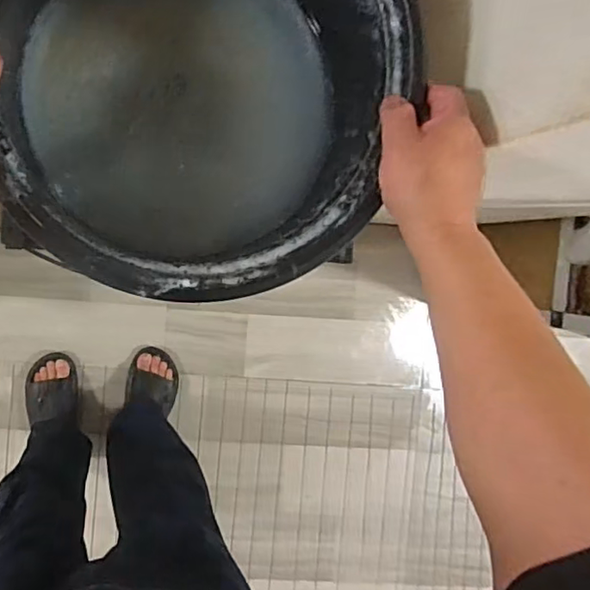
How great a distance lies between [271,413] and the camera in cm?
132.3

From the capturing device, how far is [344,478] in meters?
1.373

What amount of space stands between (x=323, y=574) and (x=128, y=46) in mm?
1244

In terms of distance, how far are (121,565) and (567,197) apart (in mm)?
799

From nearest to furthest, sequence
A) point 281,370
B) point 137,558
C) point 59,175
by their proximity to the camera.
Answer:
1. point 59,175
2. point 137,558
3. point 281,370

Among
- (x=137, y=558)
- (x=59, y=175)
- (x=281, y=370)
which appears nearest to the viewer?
(x=59, y=175)

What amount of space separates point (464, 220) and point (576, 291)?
24.90 inches

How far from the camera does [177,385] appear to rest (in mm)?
1217

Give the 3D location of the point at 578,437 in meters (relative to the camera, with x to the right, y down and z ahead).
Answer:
(0.149, 0.078, 0.374)

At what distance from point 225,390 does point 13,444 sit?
1.556ft

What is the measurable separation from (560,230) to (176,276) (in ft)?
2.527

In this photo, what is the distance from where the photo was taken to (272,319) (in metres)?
1.301

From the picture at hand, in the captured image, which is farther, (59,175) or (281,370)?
(281,370)

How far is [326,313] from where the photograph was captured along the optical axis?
4.381 ft

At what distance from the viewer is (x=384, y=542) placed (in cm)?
139.7

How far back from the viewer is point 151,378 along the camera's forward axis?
119.4 cm

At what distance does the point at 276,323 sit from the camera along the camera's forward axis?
130.5 centimetres

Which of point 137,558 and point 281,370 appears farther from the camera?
point 281,370

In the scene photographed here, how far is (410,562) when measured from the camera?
139.8 centimetres

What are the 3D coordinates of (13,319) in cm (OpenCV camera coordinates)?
(-61.3, 5.4, 114.9)

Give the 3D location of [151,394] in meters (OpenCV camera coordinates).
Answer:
(-0.311, 0.209, 1.185)

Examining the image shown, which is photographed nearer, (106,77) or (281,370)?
(106,77)

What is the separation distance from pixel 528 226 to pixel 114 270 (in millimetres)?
788
